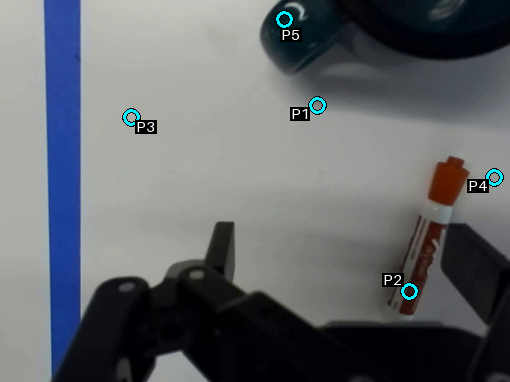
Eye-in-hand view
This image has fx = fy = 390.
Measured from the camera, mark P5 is 162mm away.
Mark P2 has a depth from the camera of 252mm.
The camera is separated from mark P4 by 239mm.
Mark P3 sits 257mm from the camera.
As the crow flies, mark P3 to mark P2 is 214mm.
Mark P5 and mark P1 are 85mm apart.
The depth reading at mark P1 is 241mm.
